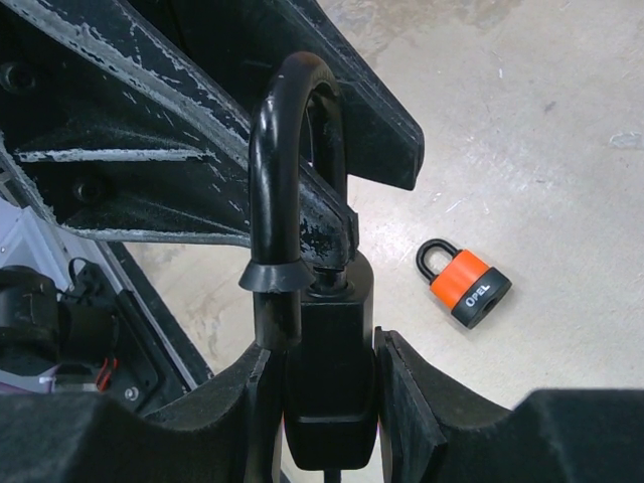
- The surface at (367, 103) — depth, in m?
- The surface at (367, 103) sits about 0.104 m away.
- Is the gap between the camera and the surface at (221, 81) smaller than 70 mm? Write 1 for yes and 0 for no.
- 0
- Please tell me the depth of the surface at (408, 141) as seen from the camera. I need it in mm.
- Depth: 105 mm.
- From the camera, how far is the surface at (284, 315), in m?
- Roughly 0.077 m.
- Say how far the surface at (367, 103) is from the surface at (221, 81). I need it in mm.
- Around 47 mm, point to point.
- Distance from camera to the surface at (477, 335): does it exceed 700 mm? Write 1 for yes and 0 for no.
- 0
